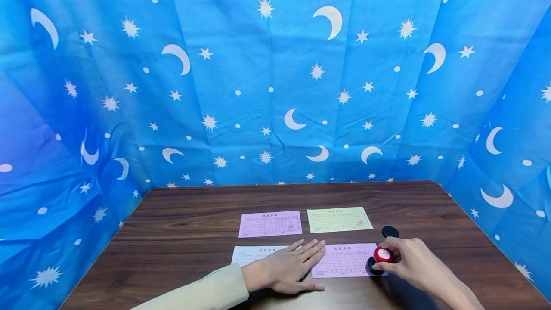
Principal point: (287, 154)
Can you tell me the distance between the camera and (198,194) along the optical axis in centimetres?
71.9

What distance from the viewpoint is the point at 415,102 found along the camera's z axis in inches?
22.77

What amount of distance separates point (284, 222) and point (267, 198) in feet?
0.403

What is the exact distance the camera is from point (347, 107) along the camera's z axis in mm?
600

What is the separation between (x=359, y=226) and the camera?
1.911ft

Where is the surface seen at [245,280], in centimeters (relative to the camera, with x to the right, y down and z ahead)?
(-7.5, 25.2, 38.1)

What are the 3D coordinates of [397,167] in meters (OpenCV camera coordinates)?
(0.363, 0.048, 0.699)

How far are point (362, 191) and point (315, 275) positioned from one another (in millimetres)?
345

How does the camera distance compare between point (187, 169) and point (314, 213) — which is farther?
point (187, 169)

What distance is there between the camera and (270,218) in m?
0.614

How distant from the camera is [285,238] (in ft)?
1.849

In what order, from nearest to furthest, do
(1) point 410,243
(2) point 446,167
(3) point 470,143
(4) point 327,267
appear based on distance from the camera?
(1) point 410,243 → (4) point 327,267 → (3) point 470,143 → (2) point 446,167

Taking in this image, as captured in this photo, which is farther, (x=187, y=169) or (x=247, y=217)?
(x=187, y=169)

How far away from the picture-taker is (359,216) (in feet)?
2.015

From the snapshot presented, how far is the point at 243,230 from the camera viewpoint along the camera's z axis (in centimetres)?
58.1

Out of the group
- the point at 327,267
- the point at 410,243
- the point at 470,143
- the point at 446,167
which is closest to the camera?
the point at 410,243

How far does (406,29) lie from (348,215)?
0.543 m

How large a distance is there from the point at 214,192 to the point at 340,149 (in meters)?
0.451

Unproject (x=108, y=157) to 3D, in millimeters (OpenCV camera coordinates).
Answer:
(-483, 10, 572)

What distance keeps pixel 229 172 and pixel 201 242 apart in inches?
9.60

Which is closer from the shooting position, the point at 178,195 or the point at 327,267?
the point at 327,267

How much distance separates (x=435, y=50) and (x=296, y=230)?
61.6 centimetres

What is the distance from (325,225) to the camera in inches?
23.16
